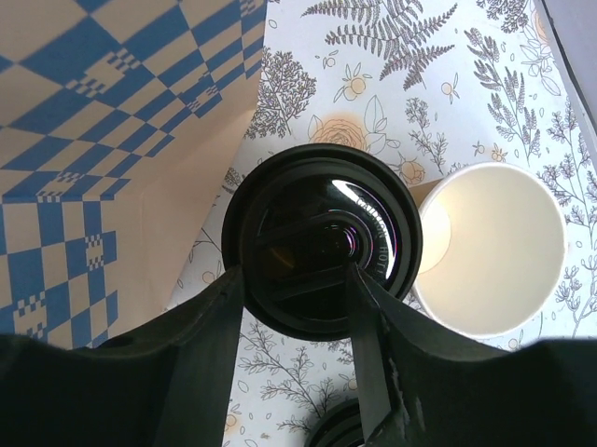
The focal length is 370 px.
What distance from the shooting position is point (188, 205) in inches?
9.54

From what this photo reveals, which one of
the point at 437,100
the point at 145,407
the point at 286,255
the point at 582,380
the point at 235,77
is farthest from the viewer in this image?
the point at 437,100

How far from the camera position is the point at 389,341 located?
81 millimetres

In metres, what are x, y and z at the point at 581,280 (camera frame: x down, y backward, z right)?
(0.044, -0.299, 0.233)

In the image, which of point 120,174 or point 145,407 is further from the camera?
point 120,174

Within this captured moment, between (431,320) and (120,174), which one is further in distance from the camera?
(120,174)

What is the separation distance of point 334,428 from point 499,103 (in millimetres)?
260

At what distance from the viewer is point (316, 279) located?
0.153 meters

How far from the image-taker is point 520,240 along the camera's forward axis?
0.222m

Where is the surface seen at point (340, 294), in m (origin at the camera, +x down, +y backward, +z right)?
(0.028, -0.155, 0.018)

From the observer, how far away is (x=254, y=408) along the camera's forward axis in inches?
10.39

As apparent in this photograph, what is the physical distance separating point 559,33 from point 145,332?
1.145 feet

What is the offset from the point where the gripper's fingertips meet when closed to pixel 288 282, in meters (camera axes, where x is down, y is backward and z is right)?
(0.004, -0.003, -0.003)

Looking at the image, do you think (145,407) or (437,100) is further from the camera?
(437,100)

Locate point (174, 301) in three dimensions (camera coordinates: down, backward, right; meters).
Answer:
(0.050, -0.247, -0.084)

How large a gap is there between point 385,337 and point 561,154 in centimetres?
28.5

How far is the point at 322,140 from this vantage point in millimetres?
252

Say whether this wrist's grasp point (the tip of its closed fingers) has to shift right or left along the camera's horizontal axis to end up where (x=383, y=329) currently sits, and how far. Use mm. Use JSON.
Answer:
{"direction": "right", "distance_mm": 22}

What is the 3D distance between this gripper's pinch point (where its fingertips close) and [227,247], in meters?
0.031

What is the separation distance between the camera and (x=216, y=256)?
24.9 centimetres

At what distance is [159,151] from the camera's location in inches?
7.58

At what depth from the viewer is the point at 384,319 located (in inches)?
3.58

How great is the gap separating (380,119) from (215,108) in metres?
0.120

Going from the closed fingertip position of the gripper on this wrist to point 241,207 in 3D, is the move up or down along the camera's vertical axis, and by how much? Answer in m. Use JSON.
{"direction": "up", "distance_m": 0.028}

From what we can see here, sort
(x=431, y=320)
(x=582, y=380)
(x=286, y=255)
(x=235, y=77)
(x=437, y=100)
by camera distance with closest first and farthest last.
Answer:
1. (x=582, y=380)
2. (x=431, y=320)
3. (x=286, y=255)
4. (x=235, y=77)
5. (x=437, y=100)

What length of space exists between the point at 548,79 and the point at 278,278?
0.269 meters

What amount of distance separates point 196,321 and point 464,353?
59 mm
